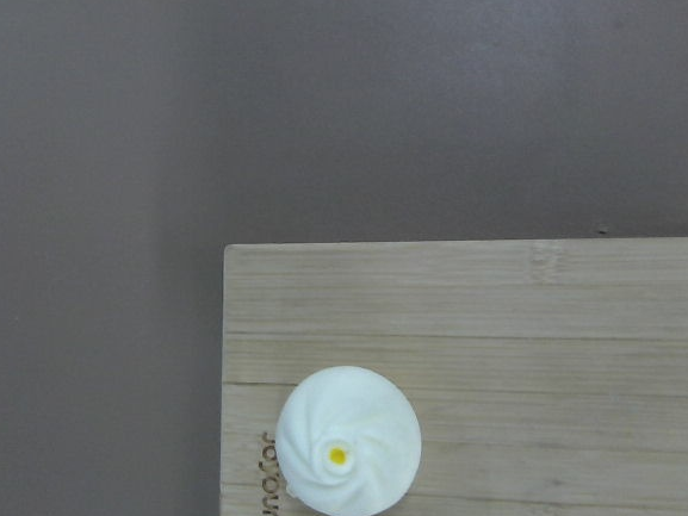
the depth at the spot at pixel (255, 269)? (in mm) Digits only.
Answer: 258
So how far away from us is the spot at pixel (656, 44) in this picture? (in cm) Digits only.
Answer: 25.5
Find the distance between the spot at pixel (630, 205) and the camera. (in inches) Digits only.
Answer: 9.9
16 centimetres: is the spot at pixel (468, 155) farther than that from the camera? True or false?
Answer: true
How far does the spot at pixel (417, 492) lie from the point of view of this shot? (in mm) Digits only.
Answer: 240
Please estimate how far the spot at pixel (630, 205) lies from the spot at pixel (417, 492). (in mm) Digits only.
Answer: 160
